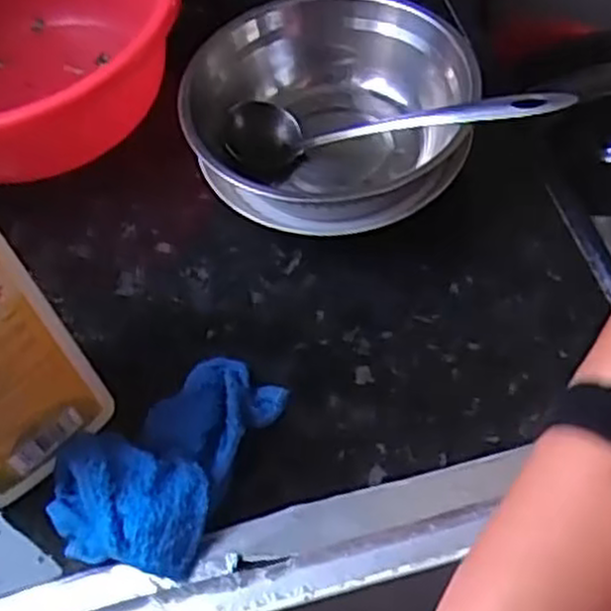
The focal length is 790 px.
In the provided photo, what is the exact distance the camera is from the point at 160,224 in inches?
23.24

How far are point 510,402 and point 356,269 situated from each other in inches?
5.33

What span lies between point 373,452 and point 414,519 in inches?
1.83

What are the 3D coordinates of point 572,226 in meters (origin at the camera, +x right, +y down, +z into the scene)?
(0.189, -0.056, 0.552)

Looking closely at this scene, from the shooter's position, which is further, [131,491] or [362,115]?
[362,115]

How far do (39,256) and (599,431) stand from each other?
1.446ft

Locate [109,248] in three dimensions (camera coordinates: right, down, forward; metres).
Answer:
(-0.145, -0.043, 0.587)

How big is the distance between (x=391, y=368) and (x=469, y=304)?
7.2cm

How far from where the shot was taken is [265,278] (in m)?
0.56

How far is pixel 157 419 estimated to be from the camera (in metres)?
0.49

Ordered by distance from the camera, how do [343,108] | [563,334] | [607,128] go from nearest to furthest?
1. [563,334]
2. [343,108]
3. [607,128]

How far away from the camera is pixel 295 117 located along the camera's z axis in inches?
23.86

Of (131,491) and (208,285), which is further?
(208,285)

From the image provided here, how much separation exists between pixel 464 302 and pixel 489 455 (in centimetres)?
10.8

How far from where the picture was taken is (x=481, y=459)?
469mm

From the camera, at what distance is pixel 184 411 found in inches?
19.03

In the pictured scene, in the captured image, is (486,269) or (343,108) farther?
(343,108)

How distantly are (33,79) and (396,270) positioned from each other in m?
0.37

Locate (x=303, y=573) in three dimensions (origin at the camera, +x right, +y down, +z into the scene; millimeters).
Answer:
(-1, 149, 449)

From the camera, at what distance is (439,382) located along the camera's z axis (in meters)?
0.50

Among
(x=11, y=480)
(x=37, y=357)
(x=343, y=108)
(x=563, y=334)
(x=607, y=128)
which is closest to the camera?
(x=37, y=357)

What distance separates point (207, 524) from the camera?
45.9 centimetres

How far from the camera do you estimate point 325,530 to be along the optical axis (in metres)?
0.46
